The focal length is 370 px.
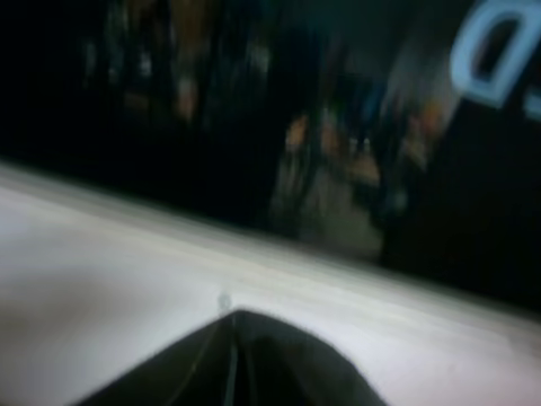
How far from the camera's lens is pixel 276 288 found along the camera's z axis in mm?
486

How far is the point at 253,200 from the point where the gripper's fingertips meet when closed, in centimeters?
44.5

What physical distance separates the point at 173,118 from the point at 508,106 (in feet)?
1.399

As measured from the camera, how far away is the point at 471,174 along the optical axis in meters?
0.505

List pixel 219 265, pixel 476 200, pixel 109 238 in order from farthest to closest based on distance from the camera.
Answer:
pixel 476 200 > pixel 219 265 > pixel 109 238

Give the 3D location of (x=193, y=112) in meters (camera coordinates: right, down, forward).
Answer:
(-0.105, -0.123, 0.490)

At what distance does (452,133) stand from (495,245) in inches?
7.14

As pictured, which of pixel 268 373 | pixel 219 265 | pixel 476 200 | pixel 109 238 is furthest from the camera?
pixel 476 200

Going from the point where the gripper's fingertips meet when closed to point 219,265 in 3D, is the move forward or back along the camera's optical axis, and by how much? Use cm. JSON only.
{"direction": "forward", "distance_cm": 38.3}

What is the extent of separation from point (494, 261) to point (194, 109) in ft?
1.573

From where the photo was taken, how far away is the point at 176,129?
49.9cm

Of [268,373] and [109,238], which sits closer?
[268,373]

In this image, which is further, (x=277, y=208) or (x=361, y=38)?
(x=277, y=208)

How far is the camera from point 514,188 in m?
0.509

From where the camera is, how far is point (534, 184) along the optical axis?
1.657ft

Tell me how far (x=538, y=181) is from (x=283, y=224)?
338 mm

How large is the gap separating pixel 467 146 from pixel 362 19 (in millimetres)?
210

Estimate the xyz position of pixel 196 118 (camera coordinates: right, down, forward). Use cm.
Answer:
(-10.1, -11.5, 49.3)

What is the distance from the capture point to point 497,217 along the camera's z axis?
0.527 meters

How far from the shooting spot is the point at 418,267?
0.566 m

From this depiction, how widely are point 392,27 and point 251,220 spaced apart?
0.310 m

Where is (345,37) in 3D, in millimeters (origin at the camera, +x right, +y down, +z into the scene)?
(90, -201, 452)

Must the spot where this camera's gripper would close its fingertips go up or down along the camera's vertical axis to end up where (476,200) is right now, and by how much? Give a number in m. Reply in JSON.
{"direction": "up", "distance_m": 0.039}

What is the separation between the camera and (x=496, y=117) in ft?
1.562

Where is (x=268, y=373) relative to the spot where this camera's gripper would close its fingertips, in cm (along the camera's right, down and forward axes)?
(0.8, -0.5, -3.1)

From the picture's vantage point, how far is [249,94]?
0.479 m

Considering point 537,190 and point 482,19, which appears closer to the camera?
point 482,19
